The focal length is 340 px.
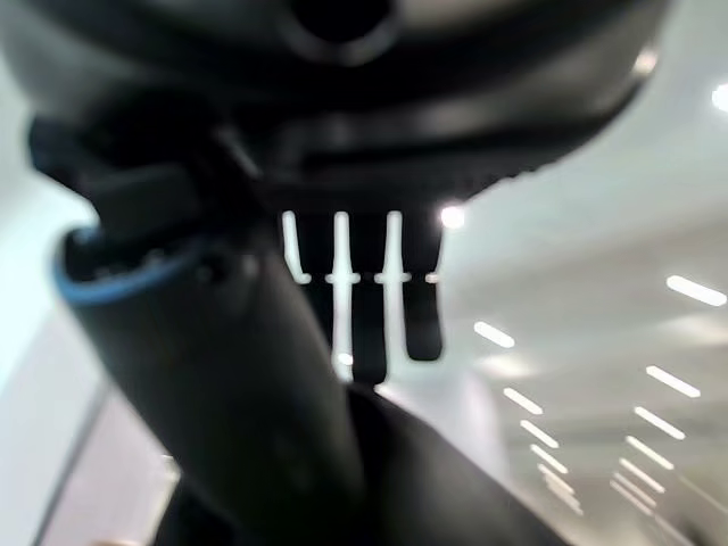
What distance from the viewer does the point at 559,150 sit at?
61 mm

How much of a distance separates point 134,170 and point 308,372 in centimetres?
4.8

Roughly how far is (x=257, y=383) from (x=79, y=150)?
0.050 m

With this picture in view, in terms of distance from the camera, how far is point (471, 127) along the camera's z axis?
57 mm

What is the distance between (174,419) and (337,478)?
0.037 metres

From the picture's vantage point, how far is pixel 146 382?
62 mm

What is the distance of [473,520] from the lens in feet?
0.254

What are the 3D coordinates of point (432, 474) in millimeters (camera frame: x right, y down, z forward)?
(18, 46, 83)

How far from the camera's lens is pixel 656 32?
5.3cm

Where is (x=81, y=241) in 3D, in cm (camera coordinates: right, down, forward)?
(-4.9, -0.8, 6.0)

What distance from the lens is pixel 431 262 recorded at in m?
0.149

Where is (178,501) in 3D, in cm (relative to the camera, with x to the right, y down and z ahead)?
(-4.4, 5.2, 8.2)

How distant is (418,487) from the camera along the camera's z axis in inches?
3.16

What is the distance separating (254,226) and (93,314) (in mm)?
30

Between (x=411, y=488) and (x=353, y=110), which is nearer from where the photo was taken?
(x=353, y=110)

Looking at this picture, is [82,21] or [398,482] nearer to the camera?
[82,21]

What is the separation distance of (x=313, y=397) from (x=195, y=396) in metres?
0.023

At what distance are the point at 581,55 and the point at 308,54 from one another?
4.3 cm

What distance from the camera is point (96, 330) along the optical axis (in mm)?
58

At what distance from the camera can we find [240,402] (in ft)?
0.212

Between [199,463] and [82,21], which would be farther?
[199,463]
